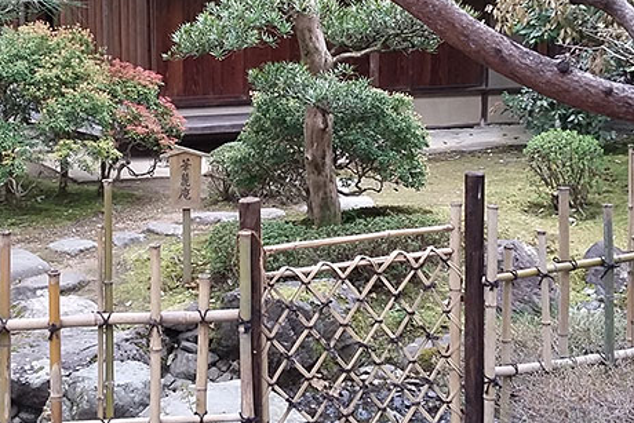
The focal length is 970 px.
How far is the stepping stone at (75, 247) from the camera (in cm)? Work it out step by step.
Edge pixels: (48, 246), (96, 246)
Physical size ≈ 35.4 cm
Size in the image = 96 - 48 = 48 px
Distance = focal length · physical size / size in the image = 970 · 35.4 / 48 = 715.4 cm
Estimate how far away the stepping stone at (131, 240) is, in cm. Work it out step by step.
Edge pixels: (112, 239), (145, 238)
Physical size ≈ 24.7 cm
Size in the image = √((145 - 112)² + (239 - 238)²) = 33 px
Distance = focal length · physical size / size in the image = 970 · 24.7 / 33 = 726.0 cm
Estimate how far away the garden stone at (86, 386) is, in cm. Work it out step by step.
Edge pixels: (64, 392), (149, 388)
Physical size ≈ 36.9 cm
Size in the image = √((149 - 64)² + (392 - 388)²) = 85 px
Distance = focal length · physical size / size in the image = 970 · 36.9 / 85 = 421.1 cm
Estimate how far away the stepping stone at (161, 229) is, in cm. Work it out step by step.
Edge pixels: (145, 225), (181, 231)
Physical size ≈ 28.8 cm
Size in the image = √((181 - 145)² + (231 - 225)²) = 36 px
Distance = focal length · physical size / size in the image = 970 · 28.8 / 36 = 776.0 cm
